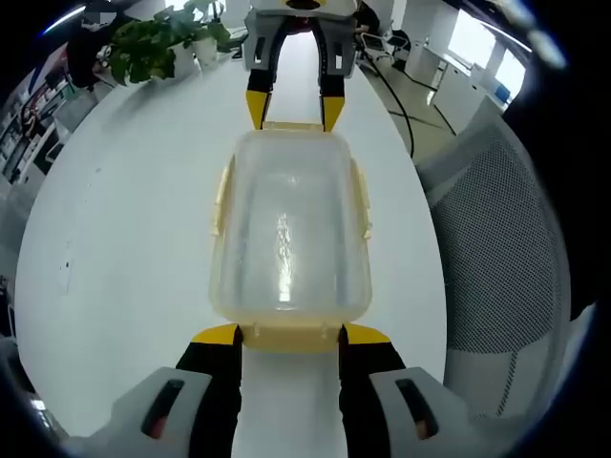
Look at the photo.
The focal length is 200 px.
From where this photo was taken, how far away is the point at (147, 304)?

Depth: 17.3 cm.

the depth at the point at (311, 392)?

Around 14.9 cm.

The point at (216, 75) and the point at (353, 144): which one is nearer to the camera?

That would be the point at (353, 144).

